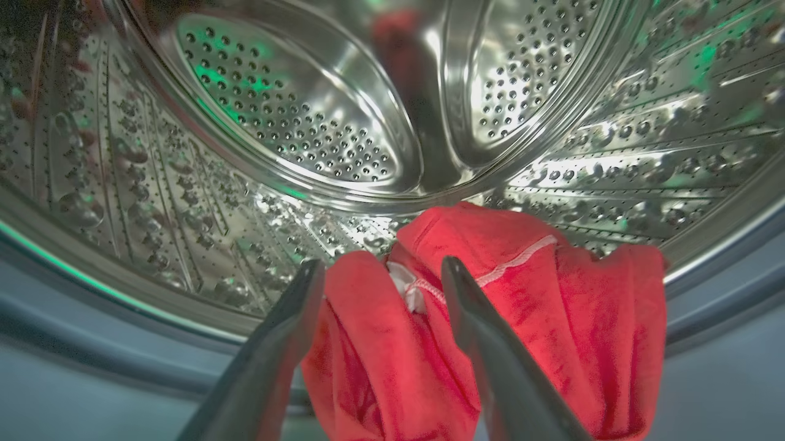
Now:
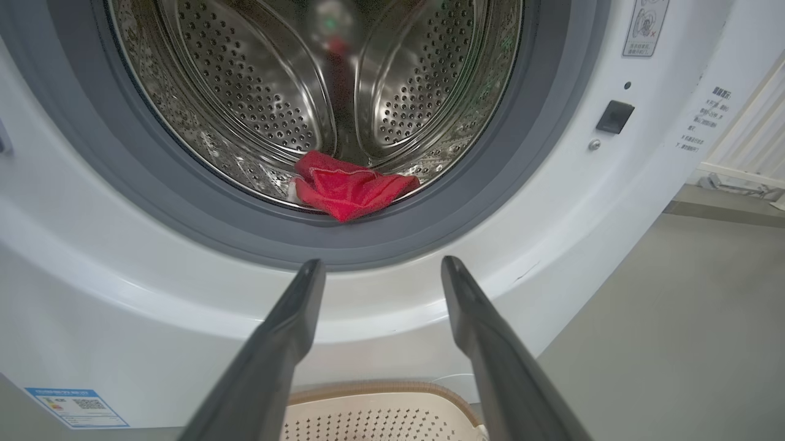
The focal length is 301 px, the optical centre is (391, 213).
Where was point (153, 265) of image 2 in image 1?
out of view
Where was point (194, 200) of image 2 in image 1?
out of view
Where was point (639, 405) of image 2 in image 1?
out of view
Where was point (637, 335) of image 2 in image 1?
out of view
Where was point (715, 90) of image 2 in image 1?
out of view
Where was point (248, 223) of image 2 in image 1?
out of view
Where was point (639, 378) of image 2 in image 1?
out of view
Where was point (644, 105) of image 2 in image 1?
out of view
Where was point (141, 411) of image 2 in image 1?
out of view
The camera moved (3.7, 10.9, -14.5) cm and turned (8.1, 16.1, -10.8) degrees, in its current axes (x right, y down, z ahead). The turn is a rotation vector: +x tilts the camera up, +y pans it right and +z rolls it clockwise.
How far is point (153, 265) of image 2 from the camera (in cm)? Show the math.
In image 1: out of view, so can't triangulate
Depth ≈ 22.4 cm
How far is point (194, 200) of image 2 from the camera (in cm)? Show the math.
In image 1: out of view, so can't triangulate
Depth ≈ 21.1 cm
